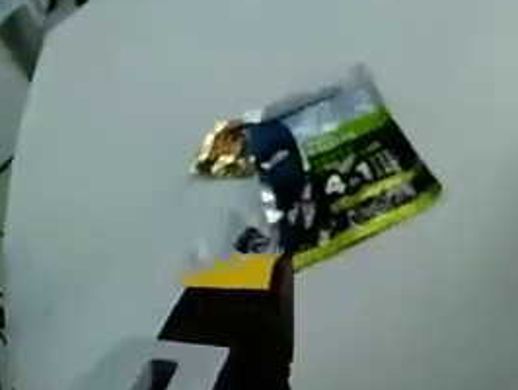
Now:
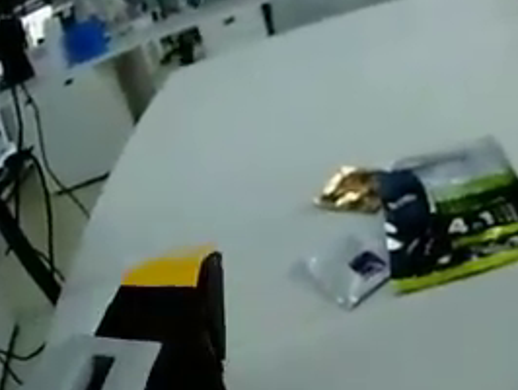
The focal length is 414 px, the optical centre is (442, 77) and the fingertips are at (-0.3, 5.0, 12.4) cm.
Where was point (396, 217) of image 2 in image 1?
[271, 179]
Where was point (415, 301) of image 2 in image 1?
[305, 279]
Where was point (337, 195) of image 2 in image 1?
[212, 160]
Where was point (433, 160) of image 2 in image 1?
[302, 104]
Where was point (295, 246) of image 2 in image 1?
[183, 229]
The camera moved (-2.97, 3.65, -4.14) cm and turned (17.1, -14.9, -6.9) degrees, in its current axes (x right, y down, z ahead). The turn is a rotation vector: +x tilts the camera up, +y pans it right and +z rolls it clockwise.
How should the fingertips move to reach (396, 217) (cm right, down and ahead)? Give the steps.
In image 1: (271, 179)
Lens distortion: significant, but it mostly cancels in the depth
With the camera's turn undone = (271, 179) rotated by (-17.1, 14.9, 6.9) degrees = (357, 294)
Shift in y = 294 - 217 = 77 px
Pixels from centre = 294 - 77 = 217 px
Depth = (focal length × move down - pixels from centre × move ahead) / shift = (414 × 3.65 - 217 × (-4.14)) / 77 = (1511.1 - (-898.38)) / 77 = 2409.48 / 77 = 31.3 cm
Right of the camera ≈ -3.7 cm
Down from the camera ≈ 11.0 cm
Offset = (right, down, depth) - fingertips = (-3.7, 11.0, 31.3) - (-0.3, 5.0, 12.4) = (-3.4, 6.0, 18.9) cm
Between the fingers? no
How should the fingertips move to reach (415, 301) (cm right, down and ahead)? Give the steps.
In image 1: (305, 279)
Lens distortion: significant, but it mostly cancels in the depth
With the camera's turn undone = (305, 279) rotated by (-17.1, 14.9, 6.9) degrees = (367, 427)
Shift in y = 427 - 301 = 126 px
Pixels from centre = 427 - 77 = 350 px
Depth = (focal length × move down - pixels from centre × move ahead) / shift = (414 × 3.65 - 350 × (-4.14)) / 126 = (1511.1 - (-1449)) / 126 = 2960.1 / 126 = 23.5 cm
Right of the camera ≈ -1.7 cm
Down from the camera ≈ 14.2 cm
Offset = (right, down, depth) - fingertips = (-1.7, 14.2, 23.5) - (-0.3, 5.0, 12.4) = (-1.4, 9.2, 11.1) cm
Between the fingers? no
